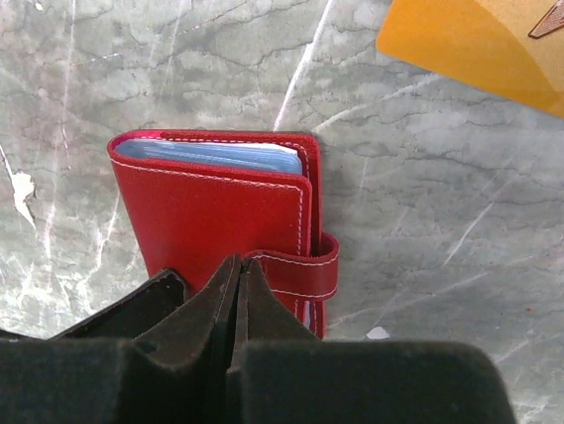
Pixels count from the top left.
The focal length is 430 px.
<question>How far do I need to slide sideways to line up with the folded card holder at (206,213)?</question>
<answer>Left 1.3 centimeters</answer>
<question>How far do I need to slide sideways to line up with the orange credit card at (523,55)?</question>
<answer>Right 7.6 centimeters</answer>
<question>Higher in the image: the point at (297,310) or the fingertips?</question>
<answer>The fingertips</answer>
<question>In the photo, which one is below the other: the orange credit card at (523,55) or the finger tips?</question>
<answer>The finger tips</answer>
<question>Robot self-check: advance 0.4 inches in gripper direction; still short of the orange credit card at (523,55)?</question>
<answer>Yes</answer>
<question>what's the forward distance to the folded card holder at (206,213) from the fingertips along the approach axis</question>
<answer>1.6 centimeters</answer>
